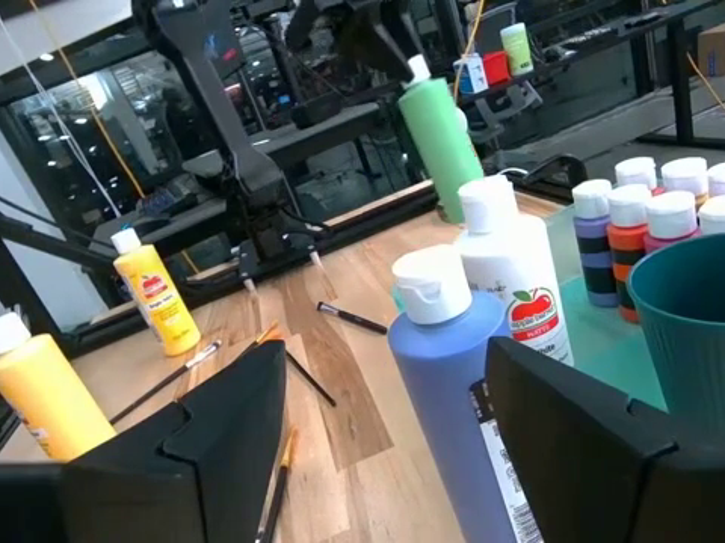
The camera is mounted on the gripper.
Q1. Say the depth of the surface at (109, 80). Give it in inches. Tell me briefly.
A1. About 126.6 inches.

Q2. Under 6 inches from the camera, the surface at (265, 389)? (yes/no)
A2. Yes.

Q3. Estimate the real-world distance between the surface at (503, 510) and the blue bottle near (447, 362). Give it in inches. Tell me briefly.
A3. Looks like 3.2 inches.

Q4. Say which is nearer to the lens: the surface at (503, 510) or the blue bottle near (447, 362). Tell me briefly.
A4. Closer: the blue bottle near (447, 362)

Q5. Identify whichever of the surface at (136, 180) and the surface at (95, 248) lies farther from the camera. Tell me briefly.
A5. My answer is the surface at (136, 180).

Q6. Is the surface at (624, 311) nearer to the camera than the surface at (573, 85), or the other way round? Tell me briefly.
A6. Looks like the surface at (624, 311).

Q7. Compute the norm of the vector from the surface at (624, 311) to the surface at (95, 248). Give it in inches. Tell me briefly.
A7. I get 30.9 inches.

Q8. distance from the surface at (573, 85) to the surface at (109, 80)? Give it in inches. Tell me briefly.
A8. About 131.6 inches, straight-line.

